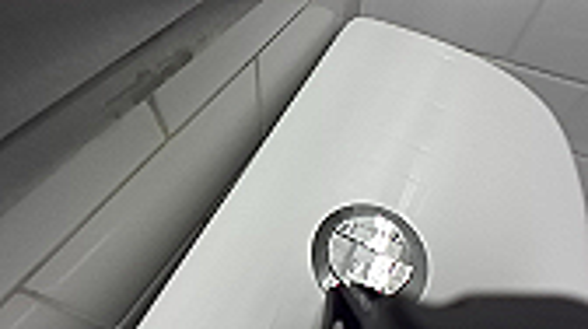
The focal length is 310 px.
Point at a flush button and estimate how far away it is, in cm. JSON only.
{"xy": [369, 250], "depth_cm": 17.4}
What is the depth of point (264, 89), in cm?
23.3
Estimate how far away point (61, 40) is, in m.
0.096
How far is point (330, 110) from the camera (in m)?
0.245
